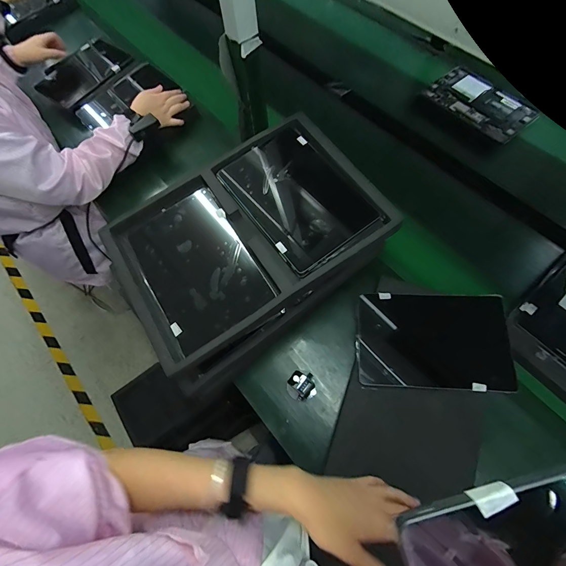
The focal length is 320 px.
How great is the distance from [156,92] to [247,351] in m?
0.71

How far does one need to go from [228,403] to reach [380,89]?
4.078 feet

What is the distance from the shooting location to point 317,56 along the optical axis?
123.2cm

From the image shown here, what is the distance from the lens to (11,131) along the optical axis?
2.091ft

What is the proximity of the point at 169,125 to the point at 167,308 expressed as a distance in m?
0.56

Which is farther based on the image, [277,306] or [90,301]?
[90,301]

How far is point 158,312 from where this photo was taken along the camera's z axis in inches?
20.09

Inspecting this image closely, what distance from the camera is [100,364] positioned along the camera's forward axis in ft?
4.52

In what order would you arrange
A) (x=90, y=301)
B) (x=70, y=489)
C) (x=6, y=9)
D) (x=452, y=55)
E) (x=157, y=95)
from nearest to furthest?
(x=70, y=489) < (x=157, y=95) < (x=452, y=55) < (x=6, y=9) < (x=90, y=301)

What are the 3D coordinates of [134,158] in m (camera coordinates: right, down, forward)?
(-0.381, -0.321, 0.819)

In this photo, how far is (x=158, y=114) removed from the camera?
0.81 m

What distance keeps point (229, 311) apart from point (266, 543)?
293mm

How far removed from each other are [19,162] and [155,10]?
131.0 cm

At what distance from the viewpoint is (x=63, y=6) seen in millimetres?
1170

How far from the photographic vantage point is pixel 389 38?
43.16 inches

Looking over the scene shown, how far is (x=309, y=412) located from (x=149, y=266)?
38.3 centimetres

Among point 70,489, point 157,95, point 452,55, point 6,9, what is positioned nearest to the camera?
point 70,489

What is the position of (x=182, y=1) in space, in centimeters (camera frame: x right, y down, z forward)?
(-46.1, -129.2, 146.0)

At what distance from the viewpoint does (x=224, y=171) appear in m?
0.58

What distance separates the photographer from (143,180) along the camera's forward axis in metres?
0.85

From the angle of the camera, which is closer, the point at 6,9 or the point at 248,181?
the point at 248,181

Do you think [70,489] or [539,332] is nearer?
[70,489]

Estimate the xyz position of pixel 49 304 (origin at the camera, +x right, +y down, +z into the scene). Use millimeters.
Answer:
(-1162, 105, 1587)
